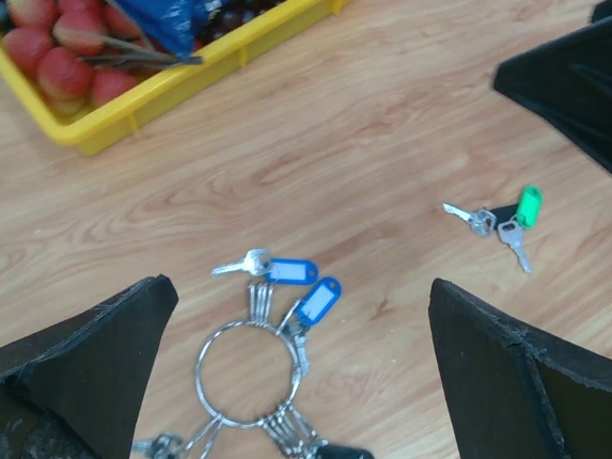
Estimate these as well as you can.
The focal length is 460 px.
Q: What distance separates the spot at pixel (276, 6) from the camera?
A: 439 mm
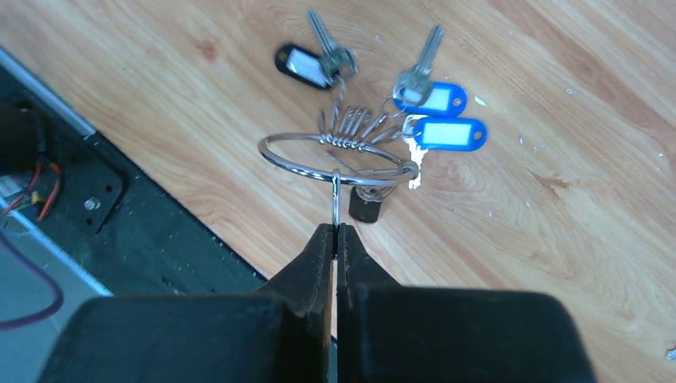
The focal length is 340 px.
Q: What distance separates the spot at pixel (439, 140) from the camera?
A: 233 mm
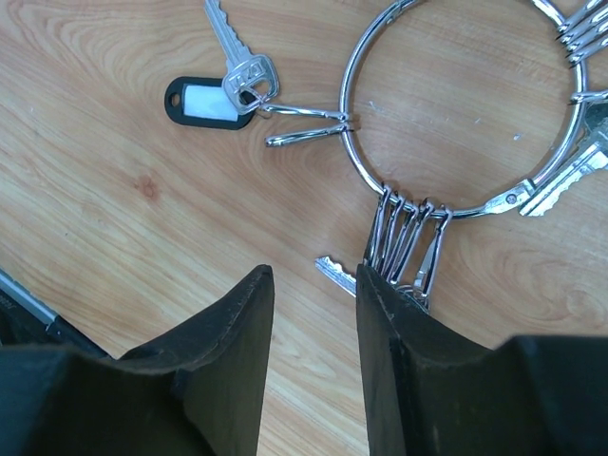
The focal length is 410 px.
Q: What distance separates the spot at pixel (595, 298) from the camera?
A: 139 mm
